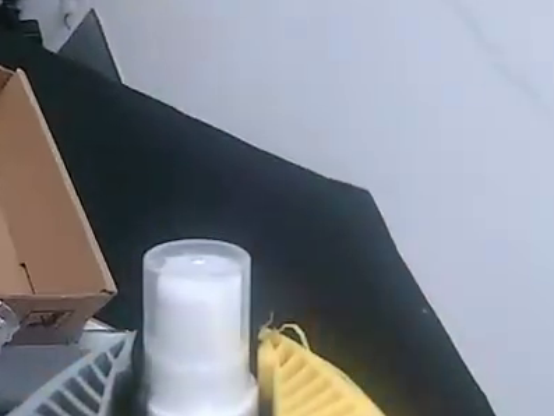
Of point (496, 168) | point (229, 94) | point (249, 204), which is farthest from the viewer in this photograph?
point (229, 94)

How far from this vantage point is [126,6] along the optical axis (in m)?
1.268

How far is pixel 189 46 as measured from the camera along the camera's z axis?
1.130m

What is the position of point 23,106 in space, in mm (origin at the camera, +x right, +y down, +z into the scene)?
(-150, -60, 368)

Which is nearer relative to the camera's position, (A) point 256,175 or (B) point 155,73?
(A) point 256,175

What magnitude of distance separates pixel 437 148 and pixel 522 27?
0.174 metres

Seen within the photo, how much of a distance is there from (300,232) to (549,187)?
32.2 cm

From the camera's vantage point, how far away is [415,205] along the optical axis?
865 millimetres

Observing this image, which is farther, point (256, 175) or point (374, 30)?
point (374, 30)

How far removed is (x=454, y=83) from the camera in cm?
85.8

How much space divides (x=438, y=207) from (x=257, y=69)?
1.250 ft

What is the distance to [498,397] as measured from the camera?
776 millimetres

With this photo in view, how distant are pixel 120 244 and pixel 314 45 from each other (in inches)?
25.32

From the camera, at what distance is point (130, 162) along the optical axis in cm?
50.7

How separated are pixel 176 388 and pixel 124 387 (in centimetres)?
1.0

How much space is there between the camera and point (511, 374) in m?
0.773

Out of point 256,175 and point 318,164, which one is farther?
point 318,164

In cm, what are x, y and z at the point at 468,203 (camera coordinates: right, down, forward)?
(24.1, -0.6, 82.9)

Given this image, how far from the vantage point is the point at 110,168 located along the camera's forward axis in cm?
47.9

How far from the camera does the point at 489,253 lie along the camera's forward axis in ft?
2.647

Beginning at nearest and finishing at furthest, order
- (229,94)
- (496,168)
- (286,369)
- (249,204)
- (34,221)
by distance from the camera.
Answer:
(286,369) → (34,221) → (249,204) → (496,168) → (229,94)

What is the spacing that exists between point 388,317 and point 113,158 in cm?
34.3

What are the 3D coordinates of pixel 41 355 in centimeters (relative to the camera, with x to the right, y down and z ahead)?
(-11.1, 6.9, 29.0)
